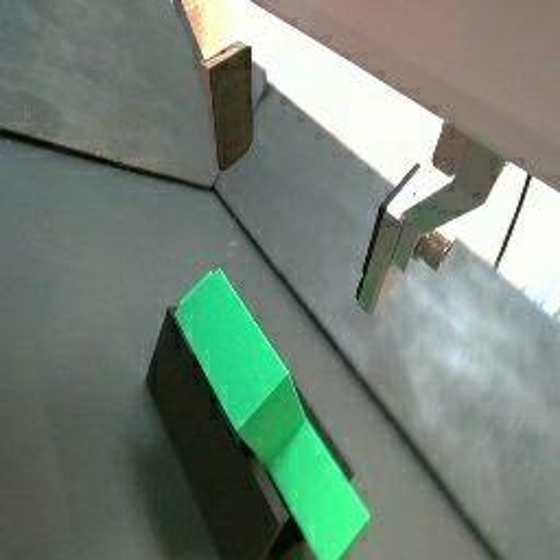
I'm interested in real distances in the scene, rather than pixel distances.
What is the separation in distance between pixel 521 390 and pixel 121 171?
19.62 inches

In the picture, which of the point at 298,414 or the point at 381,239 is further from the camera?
the point at 298,414

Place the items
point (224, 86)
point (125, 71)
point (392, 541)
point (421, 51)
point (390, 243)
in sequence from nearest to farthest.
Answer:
point (421, 51) < point (390, 243) < point (224, 86) < point (392, 541) < point (125, 71)

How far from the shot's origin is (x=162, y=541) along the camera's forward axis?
174 mm

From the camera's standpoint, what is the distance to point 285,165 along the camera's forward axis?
0.547m

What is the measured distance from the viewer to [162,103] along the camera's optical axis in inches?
19.17

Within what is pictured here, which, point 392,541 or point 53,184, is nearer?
point 392,541

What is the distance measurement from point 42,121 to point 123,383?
28.2 centimetres

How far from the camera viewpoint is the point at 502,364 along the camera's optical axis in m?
0.361

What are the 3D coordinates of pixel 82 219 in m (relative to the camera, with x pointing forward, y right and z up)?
(0.327, -0.184, 0.045)

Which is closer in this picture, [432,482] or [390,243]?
[390,243]

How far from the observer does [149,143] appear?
1.540ft

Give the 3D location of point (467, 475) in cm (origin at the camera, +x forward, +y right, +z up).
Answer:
(32.3, 18.4, -13.8)

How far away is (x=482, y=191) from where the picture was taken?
0.086 meters

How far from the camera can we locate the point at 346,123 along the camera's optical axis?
2.261 feet

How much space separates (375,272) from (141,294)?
23.6cm

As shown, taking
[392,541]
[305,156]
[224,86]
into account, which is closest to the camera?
[224,86]

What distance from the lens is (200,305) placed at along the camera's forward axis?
178mm

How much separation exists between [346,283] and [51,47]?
40.1 cm

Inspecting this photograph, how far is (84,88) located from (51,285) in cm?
24.4

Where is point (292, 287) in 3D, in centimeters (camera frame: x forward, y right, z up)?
(45.2, 2.4, -0.5)

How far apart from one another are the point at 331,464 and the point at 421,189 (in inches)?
5.01

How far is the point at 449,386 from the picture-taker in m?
0.360
